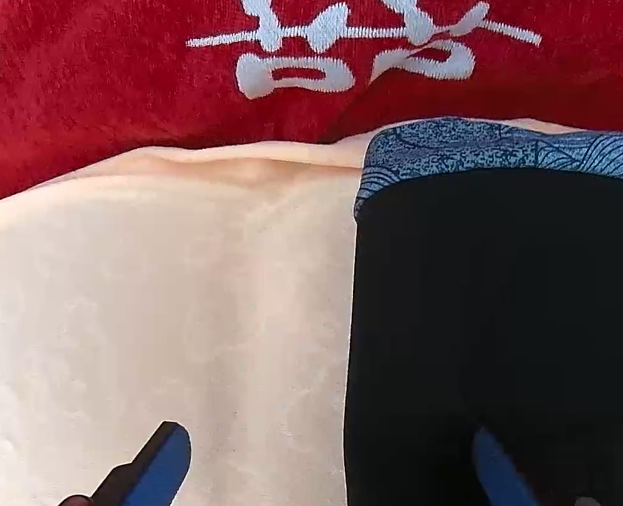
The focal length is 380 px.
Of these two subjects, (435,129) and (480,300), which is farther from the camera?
(435,129)

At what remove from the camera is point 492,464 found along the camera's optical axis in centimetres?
8.8

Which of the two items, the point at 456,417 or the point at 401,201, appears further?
the point at 401,201

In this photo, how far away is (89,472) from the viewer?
15.3 cm

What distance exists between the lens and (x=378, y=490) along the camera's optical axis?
105 mm

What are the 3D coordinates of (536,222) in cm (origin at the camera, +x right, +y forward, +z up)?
(8.8, 13.3, 1.6)

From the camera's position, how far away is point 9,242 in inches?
9.11

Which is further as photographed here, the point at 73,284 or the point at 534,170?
the point at 73,284

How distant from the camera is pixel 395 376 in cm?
12.4

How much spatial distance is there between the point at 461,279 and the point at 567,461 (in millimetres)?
75

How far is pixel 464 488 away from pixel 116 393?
0.551 ft

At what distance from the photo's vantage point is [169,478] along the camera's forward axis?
89 millimetres

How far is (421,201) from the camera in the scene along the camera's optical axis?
149 mm

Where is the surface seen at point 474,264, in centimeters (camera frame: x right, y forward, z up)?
(5.9, 13.1, -0.3)

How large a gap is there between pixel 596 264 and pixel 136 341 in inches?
8.49

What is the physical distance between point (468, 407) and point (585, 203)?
10.1 centimetres

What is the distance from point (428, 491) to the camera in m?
0.100
